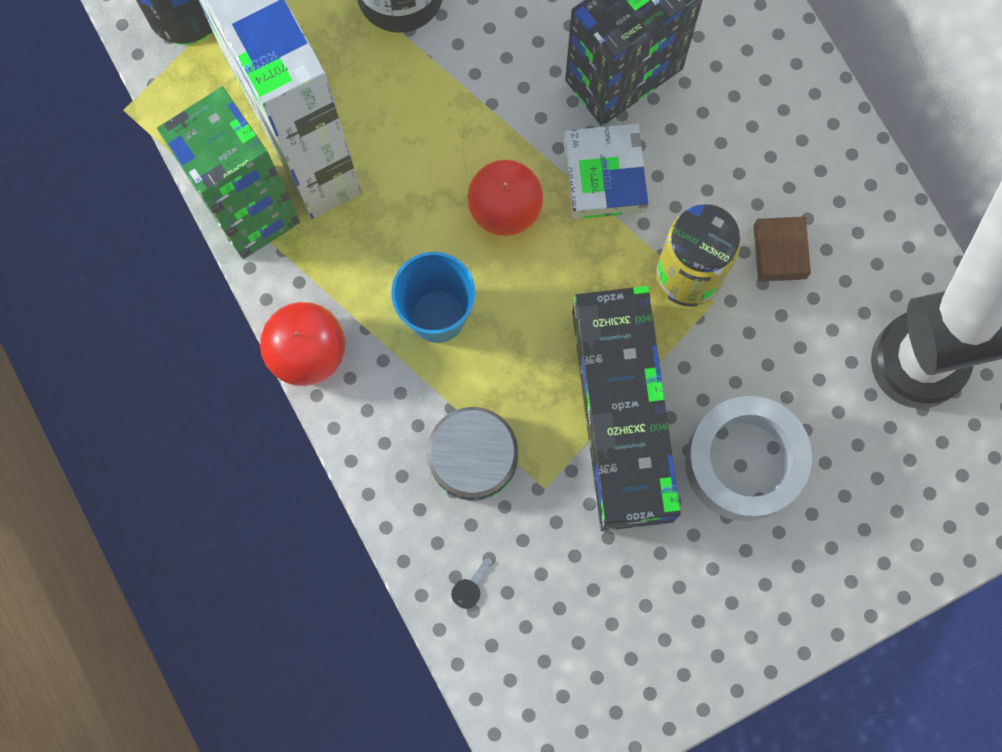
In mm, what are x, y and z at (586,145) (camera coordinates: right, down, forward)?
(83, -223, 1495)

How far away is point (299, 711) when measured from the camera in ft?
6.588

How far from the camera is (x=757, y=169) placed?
1.519m

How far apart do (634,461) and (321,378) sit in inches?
11.84

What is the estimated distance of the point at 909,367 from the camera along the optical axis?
1426 millimetres

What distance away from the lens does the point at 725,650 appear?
4.692 feet

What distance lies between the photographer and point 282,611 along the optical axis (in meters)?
2.033

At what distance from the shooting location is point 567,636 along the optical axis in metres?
1.433

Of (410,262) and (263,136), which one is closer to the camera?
(410,262)

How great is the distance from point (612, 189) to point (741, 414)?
252 millimetres

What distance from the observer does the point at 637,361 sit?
55.47 inches

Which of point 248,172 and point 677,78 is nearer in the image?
point 248,172

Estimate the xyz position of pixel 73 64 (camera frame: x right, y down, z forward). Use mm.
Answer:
(-605, -440, 2182)

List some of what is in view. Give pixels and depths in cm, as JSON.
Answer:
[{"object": "key", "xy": [469, 587], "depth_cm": 143.9}, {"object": "box", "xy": [624, 409], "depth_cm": 140.1}]

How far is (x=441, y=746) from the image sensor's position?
199.9 cm

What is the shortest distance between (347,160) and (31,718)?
22.88 inches

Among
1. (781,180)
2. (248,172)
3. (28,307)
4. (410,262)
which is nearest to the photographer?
(248,172)

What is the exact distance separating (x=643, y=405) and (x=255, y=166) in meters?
0.404
